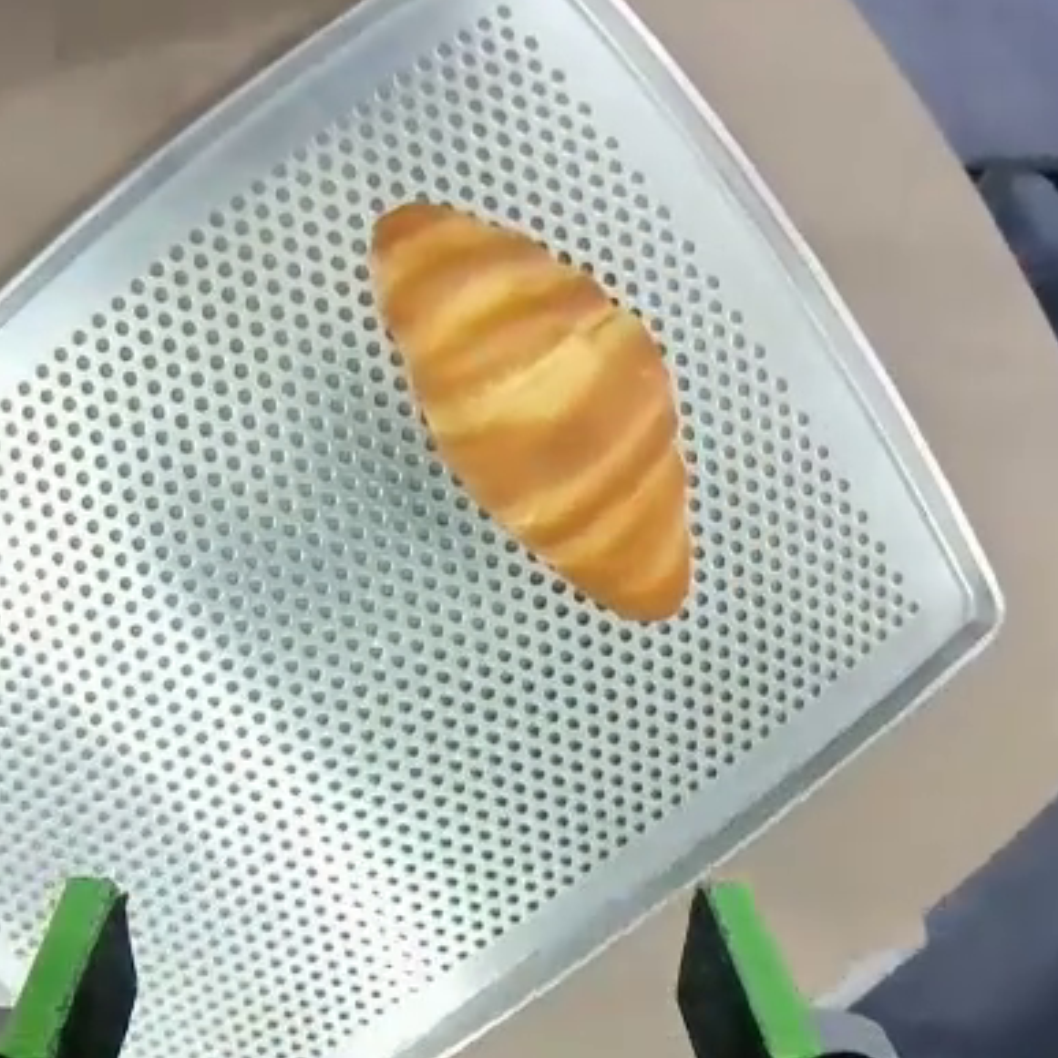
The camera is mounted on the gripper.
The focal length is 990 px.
> Length of the golden croissant? Answer in cm. Number only.
13.1
> For my lab report, what is the width of the golden croissant? Answer in cm. Number only.
7.0
> Seen from the camera, which is farther off, the golden croissant or the perforated metal tray?
perforated metal tray
